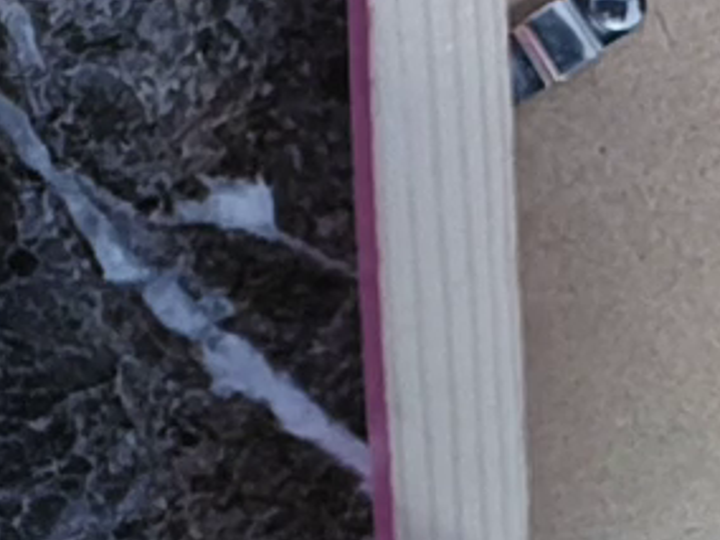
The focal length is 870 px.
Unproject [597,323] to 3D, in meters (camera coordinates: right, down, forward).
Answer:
(0.028, 0.007, 0.101)

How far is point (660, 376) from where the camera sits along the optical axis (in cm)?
10.2

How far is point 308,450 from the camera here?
10.5cm

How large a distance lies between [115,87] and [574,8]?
5.4 cm

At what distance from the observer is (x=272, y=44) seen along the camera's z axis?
101mm

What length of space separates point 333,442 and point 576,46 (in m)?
0.055

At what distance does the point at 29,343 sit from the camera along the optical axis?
0.329 ft

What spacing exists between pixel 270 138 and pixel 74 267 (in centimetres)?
2.8

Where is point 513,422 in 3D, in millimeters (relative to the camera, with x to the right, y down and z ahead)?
(16, 16, 87)

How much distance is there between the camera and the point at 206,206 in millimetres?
101

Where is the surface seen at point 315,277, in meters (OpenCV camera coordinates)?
(-0.005, 0.001, 0.103)

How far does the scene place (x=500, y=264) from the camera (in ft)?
0.286

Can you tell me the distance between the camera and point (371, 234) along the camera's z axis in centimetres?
8.9

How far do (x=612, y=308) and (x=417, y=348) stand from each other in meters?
0.028

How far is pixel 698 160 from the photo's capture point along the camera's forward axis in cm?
10.0

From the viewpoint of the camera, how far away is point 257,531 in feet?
0.344
